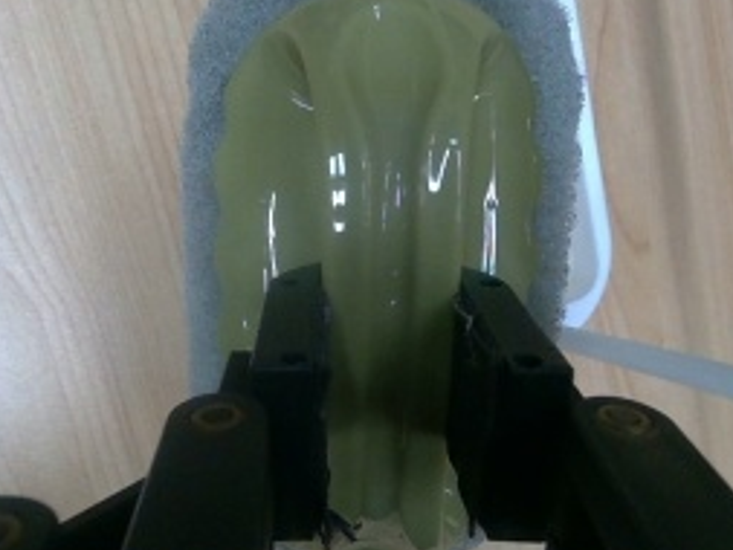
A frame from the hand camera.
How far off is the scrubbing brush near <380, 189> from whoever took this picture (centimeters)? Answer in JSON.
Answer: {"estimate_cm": 9.4}
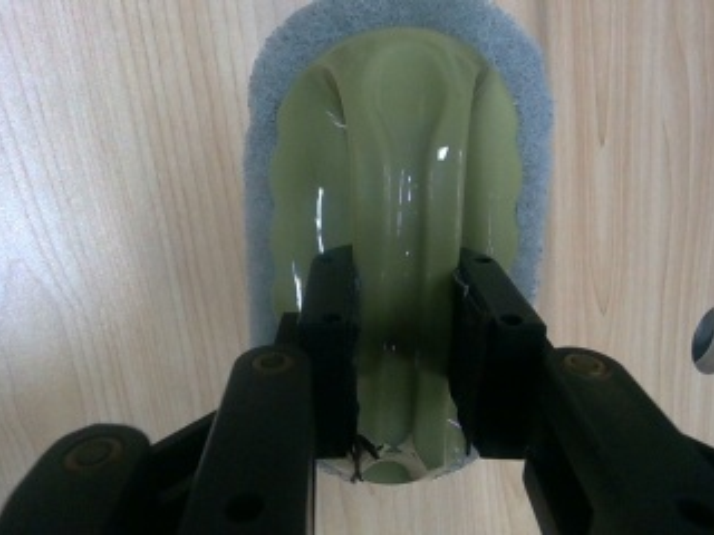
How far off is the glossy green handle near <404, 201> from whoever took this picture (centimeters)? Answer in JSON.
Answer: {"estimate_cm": 9.3}
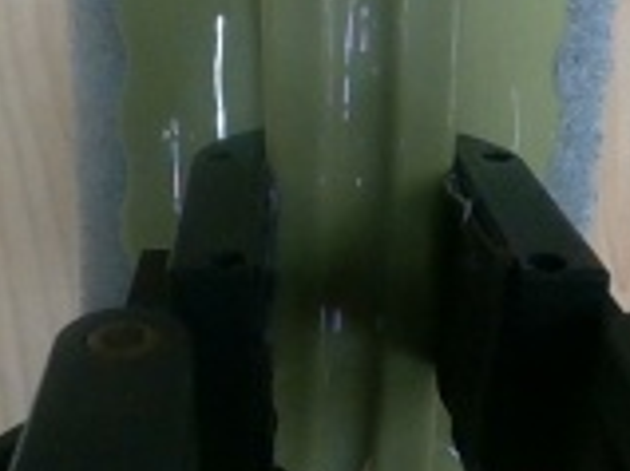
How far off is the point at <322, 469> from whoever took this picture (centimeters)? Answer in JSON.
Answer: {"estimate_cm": 10.1}
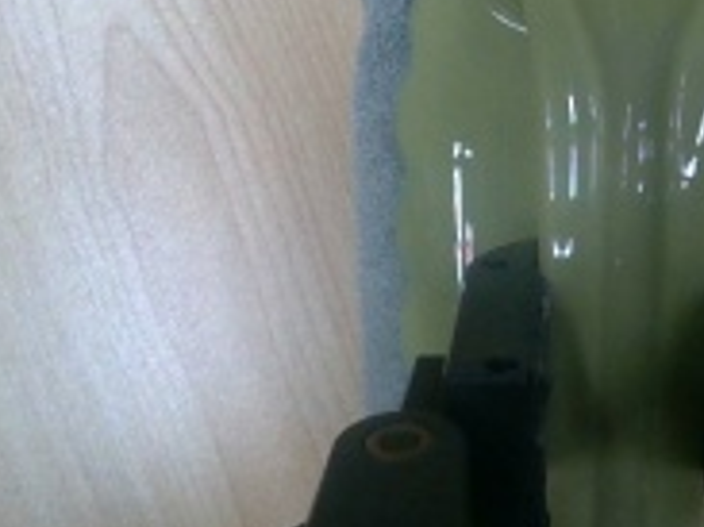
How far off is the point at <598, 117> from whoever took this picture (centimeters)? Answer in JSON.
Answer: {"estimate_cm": 8.8}
